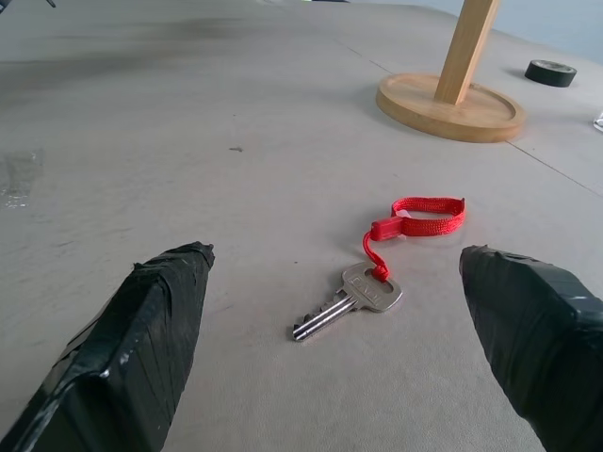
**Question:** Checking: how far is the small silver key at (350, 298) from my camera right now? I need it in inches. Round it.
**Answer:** 6 in

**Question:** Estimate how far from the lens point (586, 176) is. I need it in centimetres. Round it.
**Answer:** 27 cm

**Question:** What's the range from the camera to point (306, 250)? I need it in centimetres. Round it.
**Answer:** 18 cm

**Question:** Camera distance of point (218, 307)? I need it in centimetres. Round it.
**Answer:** 15 cm

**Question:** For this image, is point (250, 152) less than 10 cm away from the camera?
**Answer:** no

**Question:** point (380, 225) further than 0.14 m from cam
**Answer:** yes

